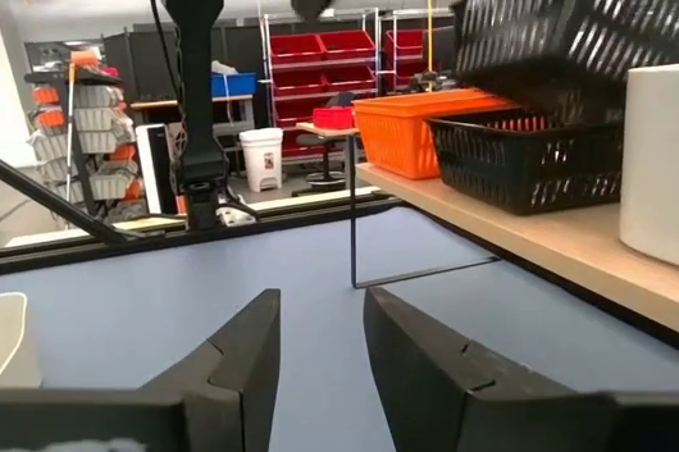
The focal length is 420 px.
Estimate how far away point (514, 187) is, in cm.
24.0
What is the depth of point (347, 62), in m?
3.64
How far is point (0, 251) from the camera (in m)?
0.62
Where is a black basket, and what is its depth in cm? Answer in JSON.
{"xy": [533, 165], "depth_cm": 23.1}
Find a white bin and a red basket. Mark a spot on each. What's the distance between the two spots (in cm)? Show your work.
White bin: pixel (260, 141), depth ≈ 354.0 cm
Red basket: pixel (349, 44), depth ≈ 365.6 cm
Offset across the image ≈ 118.3 cm
Depth offset = 365.6 − 354.0 = 11.6 cm
Straight-line distance = √(offset across the image² + depth offset²) = √(118.3² + 11.6²) = 118.9 cm
